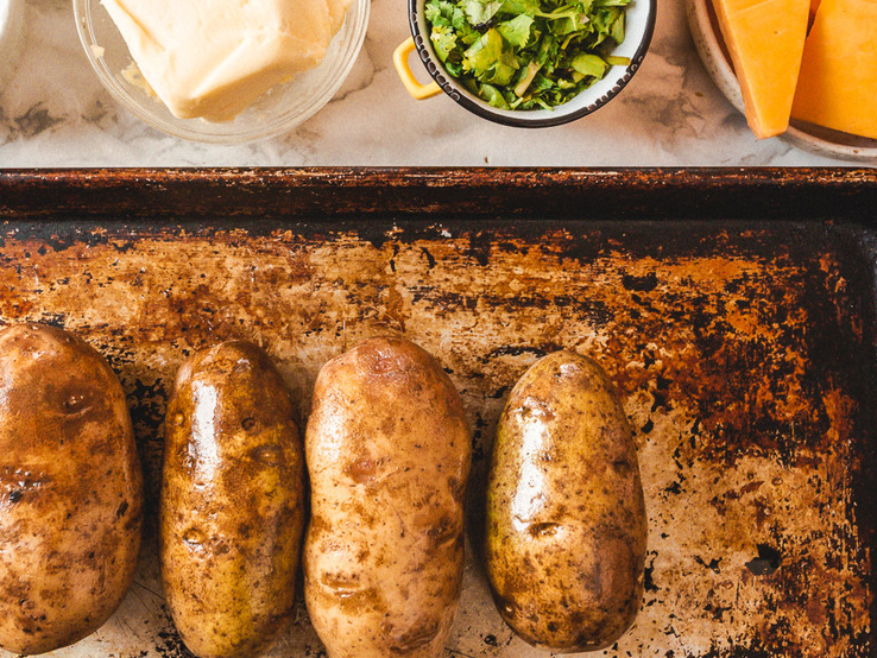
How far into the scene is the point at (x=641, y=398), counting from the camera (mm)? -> 369 mm.
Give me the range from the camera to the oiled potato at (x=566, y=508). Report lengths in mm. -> 320 mm.
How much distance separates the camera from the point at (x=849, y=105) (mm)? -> 364 mm.
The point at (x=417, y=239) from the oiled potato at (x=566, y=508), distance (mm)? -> 126 mm.
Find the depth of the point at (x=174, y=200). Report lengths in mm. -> 362 mm.
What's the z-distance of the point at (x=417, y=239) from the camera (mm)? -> 369 mm.
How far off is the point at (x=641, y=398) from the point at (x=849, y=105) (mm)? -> 150 mm.
